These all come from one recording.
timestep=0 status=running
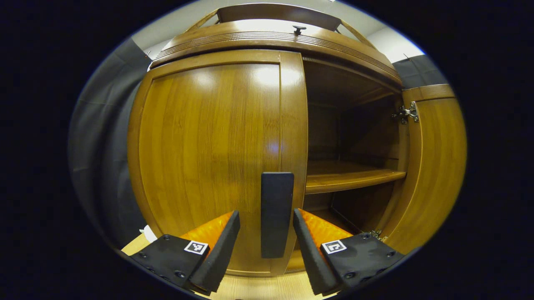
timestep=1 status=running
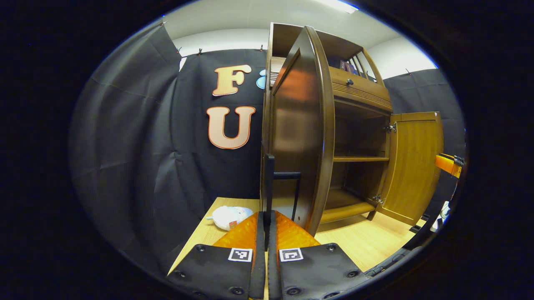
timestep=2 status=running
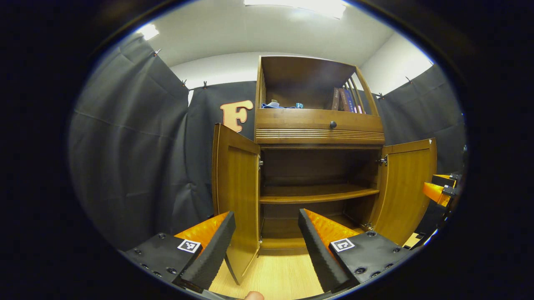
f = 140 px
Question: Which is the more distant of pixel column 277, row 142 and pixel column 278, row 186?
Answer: Pixel column 278, row 186.

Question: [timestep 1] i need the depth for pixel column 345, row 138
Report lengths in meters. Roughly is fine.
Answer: 0.73 m.

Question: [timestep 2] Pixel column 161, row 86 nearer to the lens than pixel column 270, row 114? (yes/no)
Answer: No.

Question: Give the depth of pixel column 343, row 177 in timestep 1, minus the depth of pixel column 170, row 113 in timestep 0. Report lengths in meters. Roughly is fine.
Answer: 0.60 m.

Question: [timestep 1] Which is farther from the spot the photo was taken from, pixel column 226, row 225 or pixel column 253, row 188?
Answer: Pixel column 253, row 188.

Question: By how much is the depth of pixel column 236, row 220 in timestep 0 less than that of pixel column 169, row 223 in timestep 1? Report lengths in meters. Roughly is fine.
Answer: 0.47 m.

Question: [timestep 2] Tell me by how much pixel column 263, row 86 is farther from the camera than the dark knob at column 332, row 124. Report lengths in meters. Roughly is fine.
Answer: 0.27 m.

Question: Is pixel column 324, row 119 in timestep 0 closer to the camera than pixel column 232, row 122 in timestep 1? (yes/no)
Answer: Yes.

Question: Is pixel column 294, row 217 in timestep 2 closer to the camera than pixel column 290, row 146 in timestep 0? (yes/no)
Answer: No.

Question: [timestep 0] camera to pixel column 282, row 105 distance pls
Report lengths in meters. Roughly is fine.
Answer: 0.15 m.

